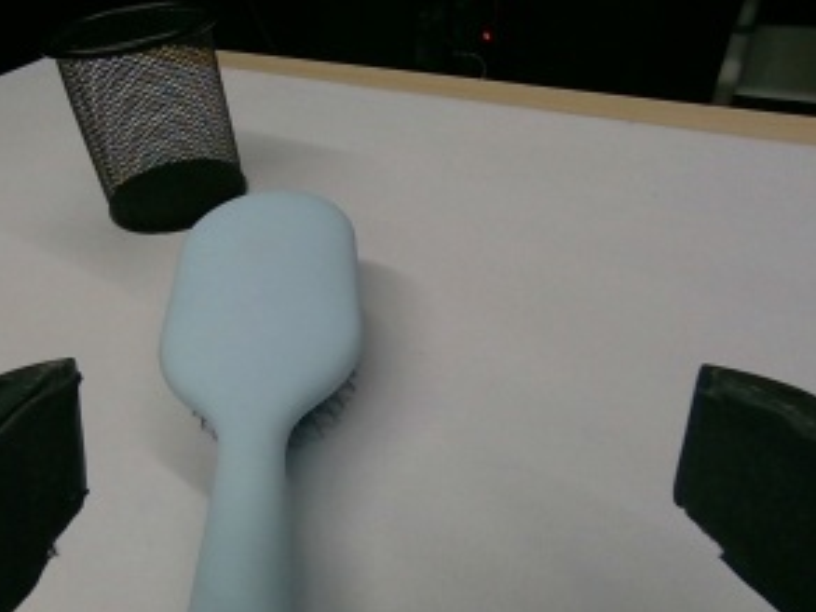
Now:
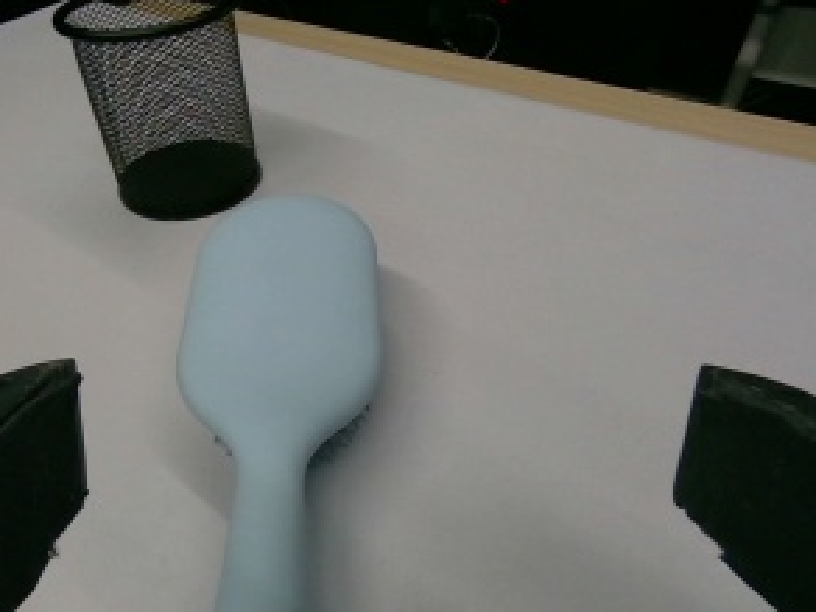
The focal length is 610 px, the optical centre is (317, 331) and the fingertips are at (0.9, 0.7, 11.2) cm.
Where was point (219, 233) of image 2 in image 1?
[200, 226]
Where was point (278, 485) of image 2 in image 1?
[258, 460]
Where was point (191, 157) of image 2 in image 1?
[178, 175]
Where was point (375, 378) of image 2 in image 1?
[356, 355]
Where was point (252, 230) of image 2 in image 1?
[233, 222]
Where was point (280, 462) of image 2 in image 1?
[260, 437]
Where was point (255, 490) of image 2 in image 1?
[234, 465]
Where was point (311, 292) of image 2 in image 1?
[290, 273]
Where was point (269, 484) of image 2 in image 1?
[249, 459]
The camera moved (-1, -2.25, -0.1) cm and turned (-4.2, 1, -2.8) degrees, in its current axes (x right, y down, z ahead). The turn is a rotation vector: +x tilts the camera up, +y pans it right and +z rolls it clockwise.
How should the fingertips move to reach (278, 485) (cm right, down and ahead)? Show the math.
In image 1: (258, 460)
Lens distortion: small
With the camera's turn undone = (258, 460) rotated by (4.2, -1, 2.8) degrees = (243, 411)
Disparity in y = 411 - 485 = -74 px
Pixels from centre = 411 - 331 = 80 px
Depth = (focal length × move down - pixels from centre × move ahead) / disparity = (610 × (-2.25) - 80 × (-0.1)) / (-74) = (-1372.5 - (-8)) / (-74) = -1364.5 / (-74) = 18.4 cm
Right of the camera = (x - centre x) × depth / focal length = (278 - 317) × 18.4 / 610 = -1.2 cm
Down from the camera = (y - centre y) × depth / focal length = (485 - 331) × 18.4 / 610 = 4.6 cm
Offset = (right, down, depth) - fingertips = (-1.2, 4.6, 18.4) - (0.9, 0.7, 11.2) = (-2.1, 3.9, 7.2) cm
Would the fingertips close on that exact spot? no
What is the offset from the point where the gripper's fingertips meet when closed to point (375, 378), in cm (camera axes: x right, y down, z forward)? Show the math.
In image 1: (356, 355)
Lens distortion: small
With the camera's turn undone = (356, 355) rotated by (4.2, -1, 2.8) degrees = (345, 312)
Disparity in y = 312 - 378 = -66 px
Pixels from centre = 312 - 331 = -19 px
Depth = (focal length × move down - pixels from centre × move ahead) / disparity = (610 × (-2.25) - (-19) × (-0.1)) / (-66) = (-1372.5 - 1.9) / (-66) = -1374.4 / (-66) = 20.8 cm
Right of the camera = (x - centre x) × depth / focal length = (375 - 317) × 20.8 / 610 = 2.0 cm
Down from the camera = (y - centre y) × depth / focal length = (378 - 331) × 20.8 / 610 = 1.6 cm
Offset = (right, down, depth) - fingertips = (2.0, 1.6, 20.8) - (0.9, 0.7, 11.2) = (1.1, 0.9, 9.6) cm
Would the fingertips close on that exact spot? no
